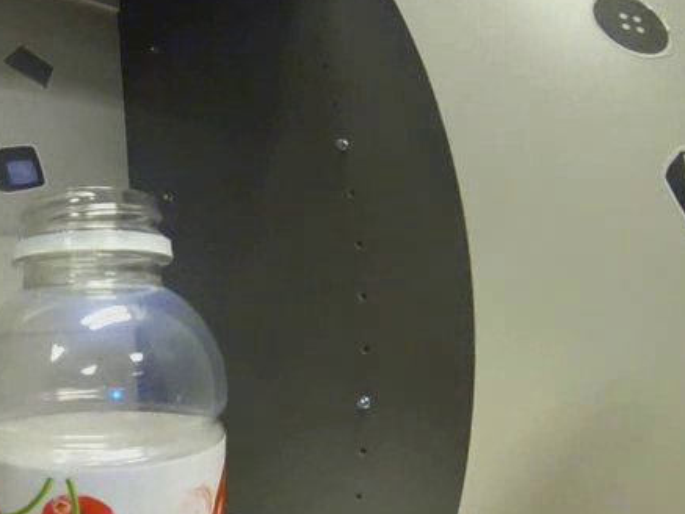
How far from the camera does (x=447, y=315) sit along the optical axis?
0.26m

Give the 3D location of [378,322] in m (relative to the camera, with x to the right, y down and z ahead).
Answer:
(0.021, 0.039, 0.276)

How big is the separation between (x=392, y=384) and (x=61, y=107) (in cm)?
35.1

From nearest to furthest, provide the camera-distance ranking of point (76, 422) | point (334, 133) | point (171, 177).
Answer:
point (76, 422) < point (334, 133) < point (171, 177)

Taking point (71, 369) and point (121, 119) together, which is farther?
point (121, 119)

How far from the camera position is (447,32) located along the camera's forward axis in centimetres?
25.3

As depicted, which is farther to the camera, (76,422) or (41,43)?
(41,43)

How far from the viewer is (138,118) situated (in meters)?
0.40

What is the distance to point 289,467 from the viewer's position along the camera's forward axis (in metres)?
0.29

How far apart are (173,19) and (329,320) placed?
326 mm

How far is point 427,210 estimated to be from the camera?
26.7cm

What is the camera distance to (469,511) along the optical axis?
0.22 meters

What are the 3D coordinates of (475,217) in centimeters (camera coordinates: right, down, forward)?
(6.9, -2.3, 24.5)

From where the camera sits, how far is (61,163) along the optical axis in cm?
34.2

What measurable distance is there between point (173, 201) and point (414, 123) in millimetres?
201

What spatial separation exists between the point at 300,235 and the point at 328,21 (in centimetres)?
16.7

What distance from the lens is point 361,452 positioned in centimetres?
26.8
